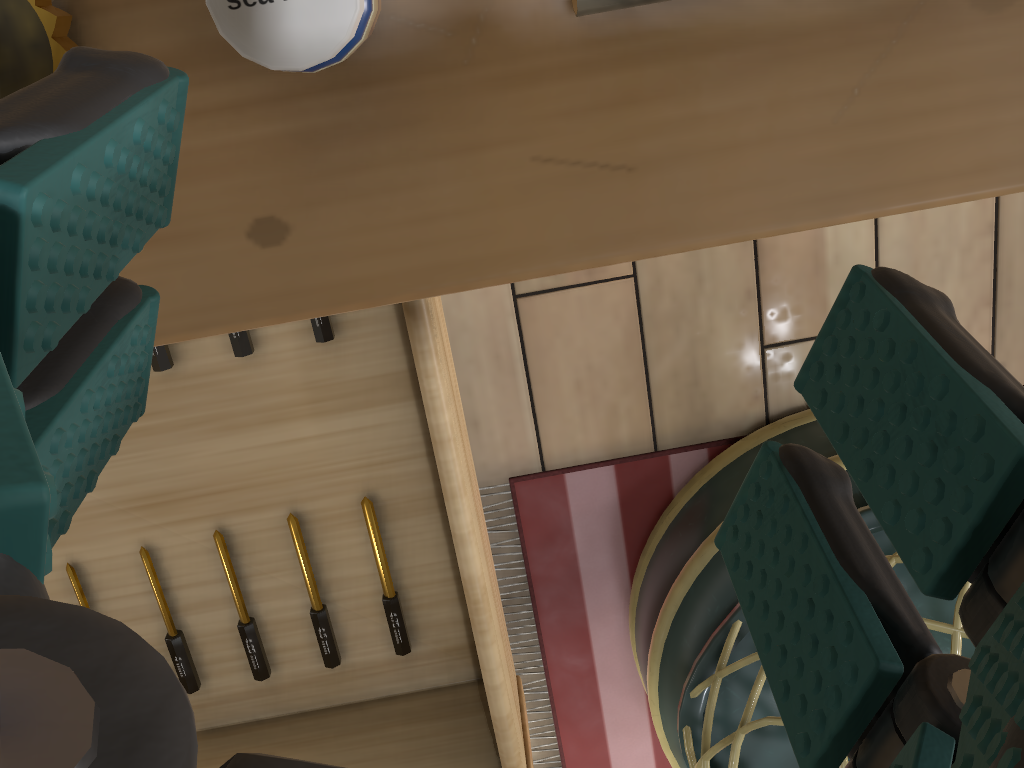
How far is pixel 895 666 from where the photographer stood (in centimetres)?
10.9

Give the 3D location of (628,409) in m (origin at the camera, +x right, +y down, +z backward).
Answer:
(0.139, 0.030, -1.156)

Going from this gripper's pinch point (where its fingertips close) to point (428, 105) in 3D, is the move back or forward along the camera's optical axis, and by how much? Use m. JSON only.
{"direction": "forward", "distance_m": 0.112}

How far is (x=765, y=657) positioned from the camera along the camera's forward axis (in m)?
0.13

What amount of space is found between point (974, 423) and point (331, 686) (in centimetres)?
39.0

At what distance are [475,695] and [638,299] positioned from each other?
0.73 metres

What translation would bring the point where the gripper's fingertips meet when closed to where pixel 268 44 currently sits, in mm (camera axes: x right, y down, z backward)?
(-44, -63, -56)

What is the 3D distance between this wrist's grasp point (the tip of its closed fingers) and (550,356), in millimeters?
996

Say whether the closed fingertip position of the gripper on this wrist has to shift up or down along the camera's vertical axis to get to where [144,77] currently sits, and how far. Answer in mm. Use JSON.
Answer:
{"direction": "up", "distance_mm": 32}

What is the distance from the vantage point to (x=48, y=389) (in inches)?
4.13

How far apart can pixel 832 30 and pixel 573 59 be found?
0.214ft

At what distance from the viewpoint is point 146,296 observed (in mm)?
129

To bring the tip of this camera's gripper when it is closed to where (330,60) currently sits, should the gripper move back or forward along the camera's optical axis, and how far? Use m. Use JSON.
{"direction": "forward", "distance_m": 0.072}

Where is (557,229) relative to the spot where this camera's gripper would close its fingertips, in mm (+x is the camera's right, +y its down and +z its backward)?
(15, -39, -126)

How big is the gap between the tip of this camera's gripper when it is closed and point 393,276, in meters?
0.13

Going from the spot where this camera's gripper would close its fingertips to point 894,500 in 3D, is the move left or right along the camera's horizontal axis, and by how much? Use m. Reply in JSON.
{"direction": "right", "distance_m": 0.047}

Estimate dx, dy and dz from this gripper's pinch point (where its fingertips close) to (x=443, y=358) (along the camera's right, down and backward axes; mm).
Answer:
(-20, -7, -204)

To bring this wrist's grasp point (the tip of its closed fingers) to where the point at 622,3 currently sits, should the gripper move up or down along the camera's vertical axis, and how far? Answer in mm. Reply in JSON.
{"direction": "up", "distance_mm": 86}

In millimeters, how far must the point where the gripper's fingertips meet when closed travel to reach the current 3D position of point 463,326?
978

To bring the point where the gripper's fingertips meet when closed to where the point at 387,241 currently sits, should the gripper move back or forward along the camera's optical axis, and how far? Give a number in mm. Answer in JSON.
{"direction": "forward", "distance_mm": 124}
